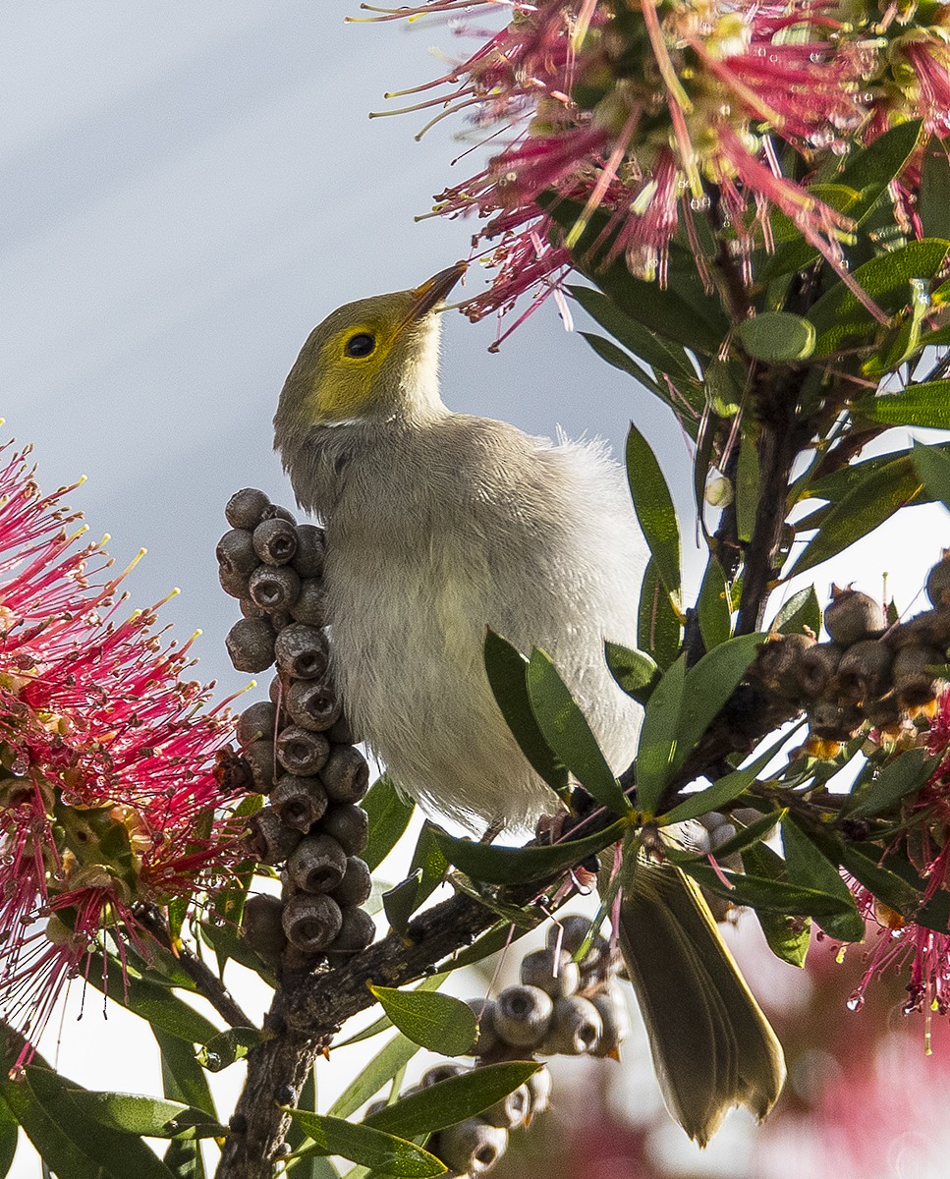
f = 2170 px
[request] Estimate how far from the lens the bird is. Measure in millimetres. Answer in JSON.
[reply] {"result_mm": 339}
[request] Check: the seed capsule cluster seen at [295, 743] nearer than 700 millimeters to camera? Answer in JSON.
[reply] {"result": true}
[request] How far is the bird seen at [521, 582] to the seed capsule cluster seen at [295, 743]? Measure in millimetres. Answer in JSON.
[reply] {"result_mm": 62}
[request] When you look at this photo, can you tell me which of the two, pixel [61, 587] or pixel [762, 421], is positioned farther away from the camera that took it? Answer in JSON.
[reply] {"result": "pixel [61, 587]"}
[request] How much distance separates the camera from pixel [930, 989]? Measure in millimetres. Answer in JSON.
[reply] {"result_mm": 257}
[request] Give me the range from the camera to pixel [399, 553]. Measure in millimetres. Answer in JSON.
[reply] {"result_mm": 352}
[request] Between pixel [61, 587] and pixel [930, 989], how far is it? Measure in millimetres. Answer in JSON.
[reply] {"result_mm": 124}
